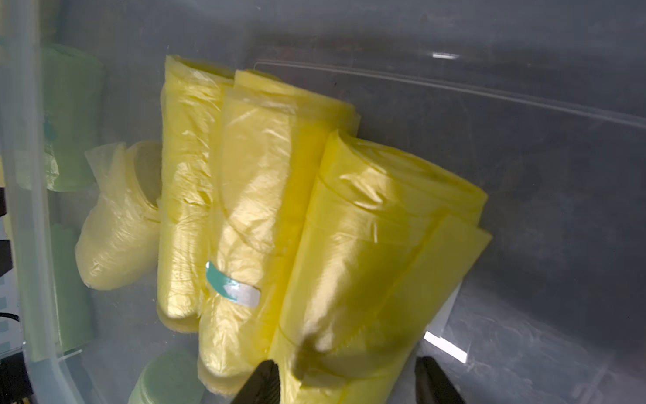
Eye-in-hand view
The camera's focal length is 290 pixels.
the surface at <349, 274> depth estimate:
86 mm
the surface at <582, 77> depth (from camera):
88 mm
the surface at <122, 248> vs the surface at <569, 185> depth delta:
120 mm
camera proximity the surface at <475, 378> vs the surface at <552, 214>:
The surface at <552, 214>
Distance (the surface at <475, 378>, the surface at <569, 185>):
81 mm
